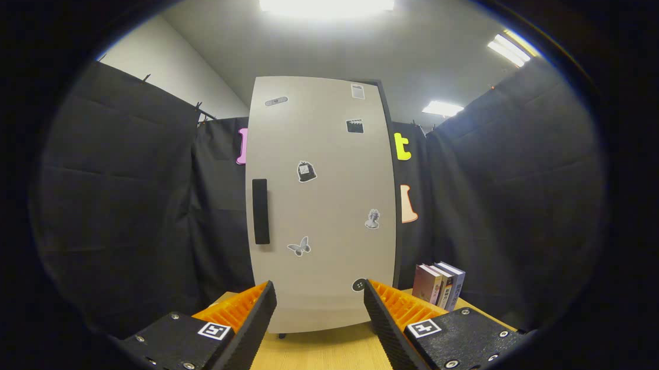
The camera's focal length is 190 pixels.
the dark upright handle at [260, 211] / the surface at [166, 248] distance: 82.9 cm
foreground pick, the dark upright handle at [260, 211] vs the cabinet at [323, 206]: the dark upright handle
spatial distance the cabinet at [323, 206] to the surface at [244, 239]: 74.6 cm
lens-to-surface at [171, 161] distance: 83.6 cm
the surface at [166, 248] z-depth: 66.0 cm
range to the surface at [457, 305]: 49.5 cm
